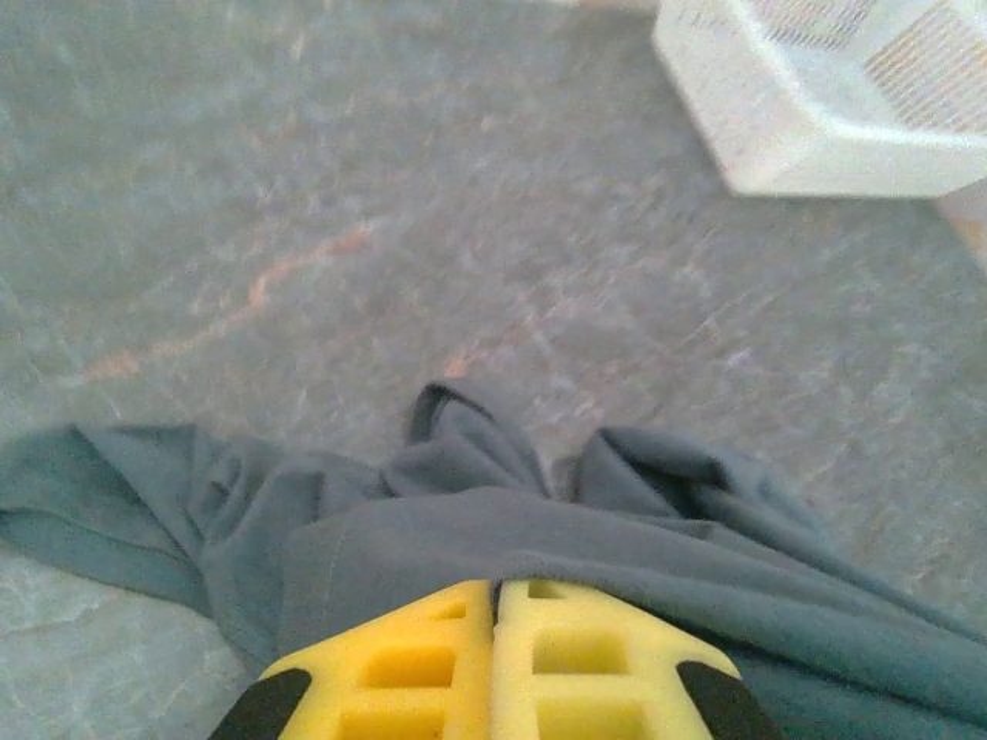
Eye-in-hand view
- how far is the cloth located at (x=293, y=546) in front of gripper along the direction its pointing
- Roughly 10.7 centimeters.
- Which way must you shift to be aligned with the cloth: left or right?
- From what I can see, left.
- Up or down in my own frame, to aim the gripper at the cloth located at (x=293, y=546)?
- Shift down.
